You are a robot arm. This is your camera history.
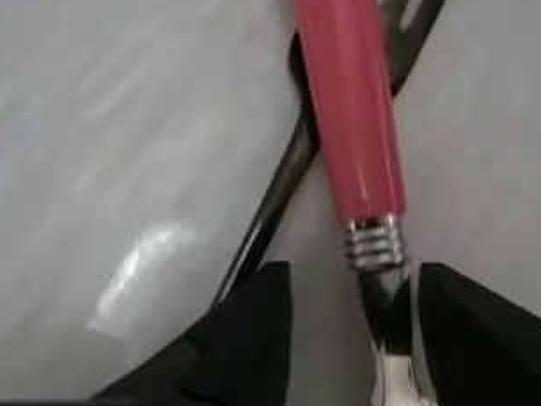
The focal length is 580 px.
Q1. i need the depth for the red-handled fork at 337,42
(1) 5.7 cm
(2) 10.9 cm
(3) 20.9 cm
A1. 2

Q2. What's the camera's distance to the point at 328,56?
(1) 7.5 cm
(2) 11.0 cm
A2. 2

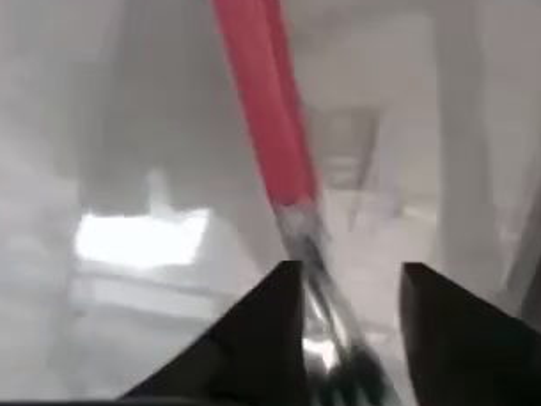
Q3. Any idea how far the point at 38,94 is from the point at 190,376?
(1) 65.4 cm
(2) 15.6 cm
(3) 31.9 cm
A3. 2

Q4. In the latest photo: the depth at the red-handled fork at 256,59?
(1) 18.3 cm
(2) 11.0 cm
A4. 1

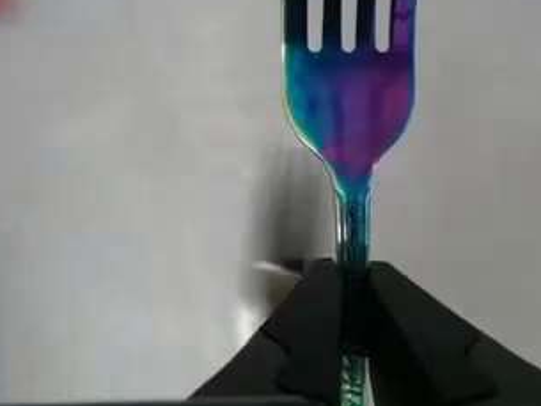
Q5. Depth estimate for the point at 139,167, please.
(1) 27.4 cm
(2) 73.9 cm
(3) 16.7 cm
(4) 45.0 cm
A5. 1

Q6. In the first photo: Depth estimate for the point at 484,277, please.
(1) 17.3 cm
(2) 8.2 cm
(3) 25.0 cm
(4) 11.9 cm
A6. 4

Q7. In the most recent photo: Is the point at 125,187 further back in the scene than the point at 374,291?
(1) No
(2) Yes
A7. 2

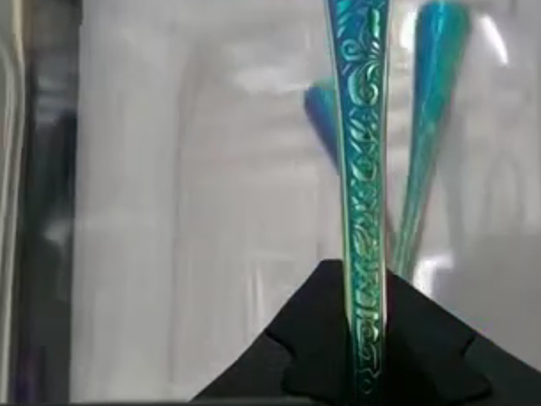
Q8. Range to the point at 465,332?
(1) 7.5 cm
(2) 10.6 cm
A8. 1

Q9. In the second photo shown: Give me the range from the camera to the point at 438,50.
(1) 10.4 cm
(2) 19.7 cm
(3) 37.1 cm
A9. 2

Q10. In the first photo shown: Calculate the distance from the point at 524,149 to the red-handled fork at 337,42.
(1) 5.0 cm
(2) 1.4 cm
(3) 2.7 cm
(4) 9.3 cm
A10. 1

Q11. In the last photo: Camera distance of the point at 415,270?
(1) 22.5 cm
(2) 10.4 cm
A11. 1

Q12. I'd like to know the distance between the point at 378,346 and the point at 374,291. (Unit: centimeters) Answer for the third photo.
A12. 0.9 cm

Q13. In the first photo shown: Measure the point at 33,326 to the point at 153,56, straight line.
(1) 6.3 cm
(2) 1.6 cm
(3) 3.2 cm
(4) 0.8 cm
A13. 1

